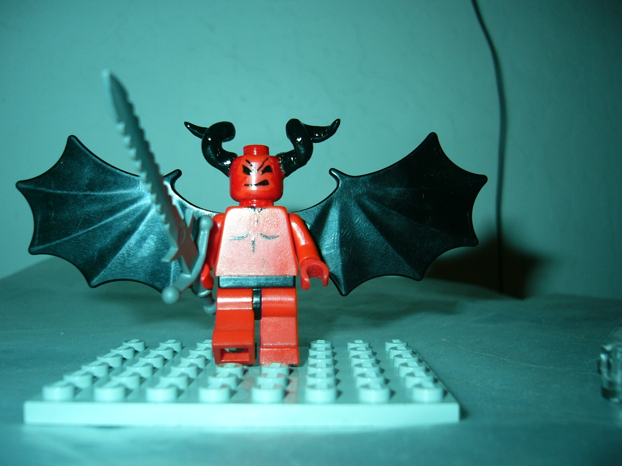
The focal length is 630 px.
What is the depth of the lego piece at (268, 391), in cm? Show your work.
Edges: (24, 402), (457, 402)
Real size ≈ 7.8 cm
Size in pixels = 457 - 24 = 433 px
Distance from the camera = focal length × real size / size in pixels = 630 × 7.8 / 433 = 11.3 cm
